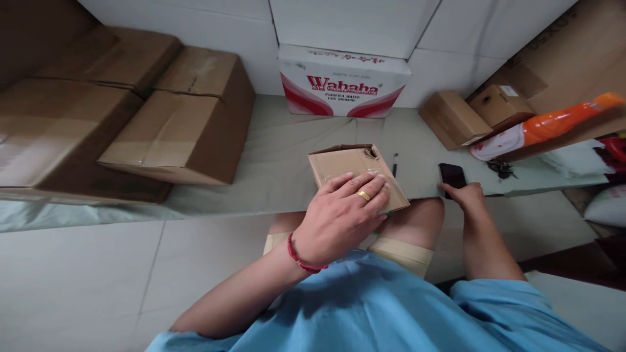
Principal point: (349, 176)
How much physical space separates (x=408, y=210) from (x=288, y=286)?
16.43 inches

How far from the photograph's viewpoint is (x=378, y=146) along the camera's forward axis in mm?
518

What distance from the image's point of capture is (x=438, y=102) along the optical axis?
54.2 cm

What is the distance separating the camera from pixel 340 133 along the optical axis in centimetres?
51.2

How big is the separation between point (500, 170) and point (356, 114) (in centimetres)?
58.3

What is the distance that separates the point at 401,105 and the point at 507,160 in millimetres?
483

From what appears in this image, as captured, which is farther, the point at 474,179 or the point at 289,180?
the point at 474,179

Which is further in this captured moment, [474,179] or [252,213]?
[474,179]

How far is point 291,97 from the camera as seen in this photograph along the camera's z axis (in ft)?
1.47

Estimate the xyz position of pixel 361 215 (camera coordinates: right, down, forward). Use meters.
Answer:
(0.013, 0.055, 0.166)

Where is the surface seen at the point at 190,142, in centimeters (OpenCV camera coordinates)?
(-26.9, -7.5, 26.2)

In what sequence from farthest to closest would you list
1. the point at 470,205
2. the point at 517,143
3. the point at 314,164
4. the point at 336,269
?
1. the point at 517,143
2. the point at 470,205
3. the point at 336,269
4. the point at 314,164

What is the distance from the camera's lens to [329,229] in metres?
0.17

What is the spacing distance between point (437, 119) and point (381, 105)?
23.5 centimetres

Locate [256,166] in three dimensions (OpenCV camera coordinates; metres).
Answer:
(-0.248, -0.036, 0.414)

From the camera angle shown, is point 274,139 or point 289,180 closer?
point 289,180

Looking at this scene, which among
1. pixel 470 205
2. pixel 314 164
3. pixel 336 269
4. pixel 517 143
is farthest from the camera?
pixel 517 143

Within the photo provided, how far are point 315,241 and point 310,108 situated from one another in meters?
0.51

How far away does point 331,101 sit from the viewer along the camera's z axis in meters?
0.47

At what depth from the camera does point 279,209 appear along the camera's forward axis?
383 millimetres

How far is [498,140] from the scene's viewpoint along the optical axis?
500 mm

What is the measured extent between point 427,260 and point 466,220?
199 mm

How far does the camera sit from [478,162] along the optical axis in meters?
0.56
